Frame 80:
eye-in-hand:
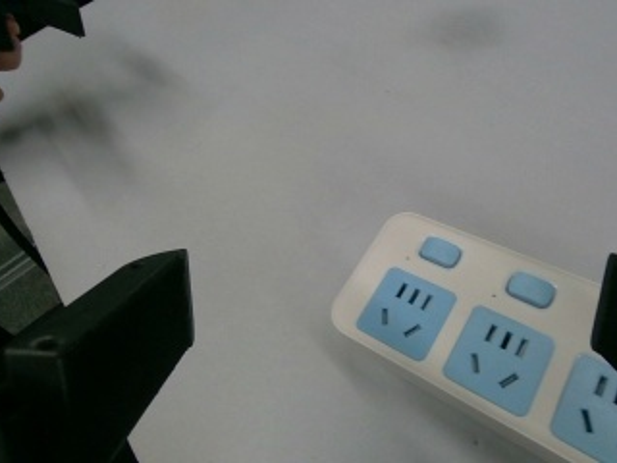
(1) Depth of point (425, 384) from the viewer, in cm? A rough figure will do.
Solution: 17 cm
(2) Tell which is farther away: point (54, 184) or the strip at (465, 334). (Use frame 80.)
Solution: point (54, 184)
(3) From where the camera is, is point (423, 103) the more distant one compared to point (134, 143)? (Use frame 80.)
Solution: nope
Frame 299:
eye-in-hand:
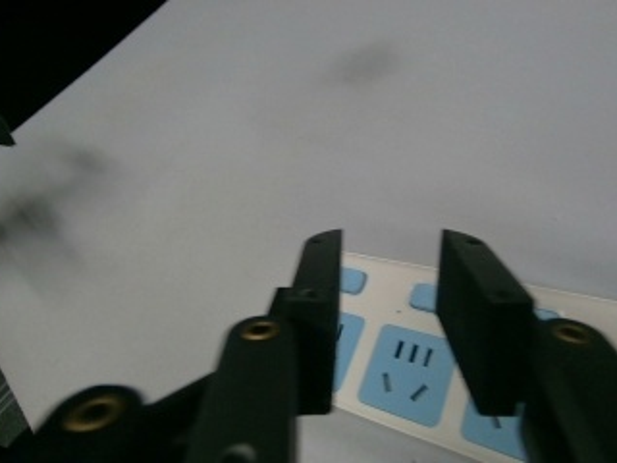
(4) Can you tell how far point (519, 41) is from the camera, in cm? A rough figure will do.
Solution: 28 cm
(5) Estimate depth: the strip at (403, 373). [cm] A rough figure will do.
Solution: 16 cm
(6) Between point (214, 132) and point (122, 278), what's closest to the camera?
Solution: point (122, 278)
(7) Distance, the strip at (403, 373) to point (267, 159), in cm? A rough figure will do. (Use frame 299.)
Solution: 21 cm
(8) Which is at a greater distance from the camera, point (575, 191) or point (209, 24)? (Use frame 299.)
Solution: point (209, 24)
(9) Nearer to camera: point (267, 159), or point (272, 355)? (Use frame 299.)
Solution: point (272, 355)
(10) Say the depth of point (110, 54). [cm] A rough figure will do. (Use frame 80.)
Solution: 46 cm
